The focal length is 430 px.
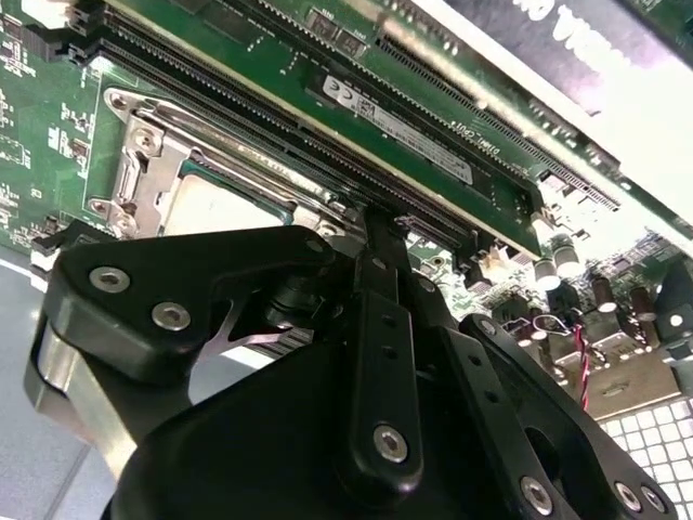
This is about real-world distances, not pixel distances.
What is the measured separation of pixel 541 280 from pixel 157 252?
0.132 m

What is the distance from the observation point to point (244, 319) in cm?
10.2

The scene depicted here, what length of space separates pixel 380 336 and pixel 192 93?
0.306 ft

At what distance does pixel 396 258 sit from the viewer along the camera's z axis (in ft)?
0.430

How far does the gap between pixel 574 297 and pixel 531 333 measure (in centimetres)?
2.3

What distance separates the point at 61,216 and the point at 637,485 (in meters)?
0.216

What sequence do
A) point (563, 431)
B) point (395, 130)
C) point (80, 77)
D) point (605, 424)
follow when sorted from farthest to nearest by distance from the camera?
point (605, 424), point (80, 77), point (395, 130), point (563, 431)

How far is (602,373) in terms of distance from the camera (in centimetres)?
17.8

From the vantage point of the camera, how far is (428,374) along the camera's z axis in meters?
0.094

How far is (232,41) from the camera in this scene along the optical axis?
3.80 inches

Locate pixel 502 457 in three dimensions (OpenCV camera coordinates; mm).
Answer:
(25, 32, 68)

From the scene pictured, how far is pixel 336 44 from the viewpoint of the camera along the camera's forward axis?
11.5 cm

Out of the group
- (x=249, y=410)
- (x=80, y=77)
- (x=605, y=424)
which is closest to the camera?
(x=249, y=410)

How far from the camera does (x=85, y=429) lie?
0.076 meters

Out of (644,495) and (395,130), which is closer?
(644,495)

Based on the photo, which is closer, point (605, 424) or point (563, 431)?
point (563, 431)

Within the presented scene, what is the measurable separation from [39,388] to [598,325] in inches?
7.19

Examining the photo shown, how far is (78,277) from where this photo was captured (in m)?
0.069

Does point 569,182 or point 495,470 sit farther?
point 569,182

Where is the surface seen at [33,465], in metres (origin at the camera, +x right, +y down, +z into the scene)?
(-0.126, 0.084, 0.171)

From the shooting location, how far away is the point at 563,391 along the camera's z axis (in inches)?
4.02

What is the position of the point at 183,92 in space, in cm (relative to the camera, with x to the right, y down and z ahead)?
(-4.9, -5.0, 12.8)

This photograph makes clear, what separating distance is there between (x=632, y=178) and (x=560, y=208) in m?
0.096
